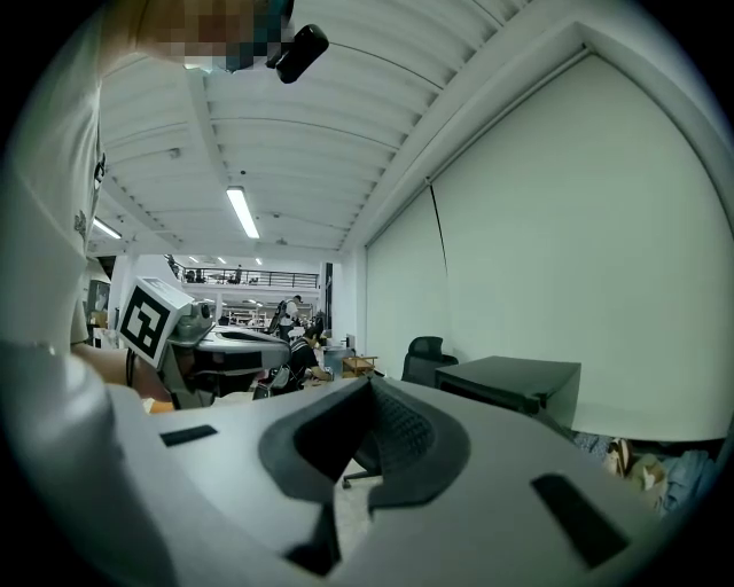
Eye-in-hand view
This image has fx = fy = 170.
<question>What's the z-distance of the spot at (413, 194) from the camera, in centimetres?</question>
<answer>In this image, the depth of the spot at (413, 194) is roughly 176.0 centimetres.</answer>
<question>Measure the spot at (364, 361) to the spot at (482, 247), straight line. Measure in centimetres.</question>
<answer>Going straight from the spot at (364, 361) to the spot at (482, 247) covers 195.5 centimetres.</answer>
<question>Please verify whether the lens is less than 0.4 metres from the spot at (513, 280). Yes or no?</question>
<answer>no</answer>
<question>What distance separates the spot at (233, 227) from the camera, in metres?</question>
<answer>Looking through the camera, the spot at (233, 227) is about 2.626 metres away.</answer>
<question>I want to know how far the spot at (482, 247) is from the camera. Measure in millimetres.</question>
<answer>The depth of the spot at (482, 247) is 1056 millimetres.</answer>
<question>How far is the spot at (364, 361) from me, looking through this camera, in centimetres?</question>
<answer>The spot at (364, 361) lies at roughly 230.2 centimetres from the camera.</answer>
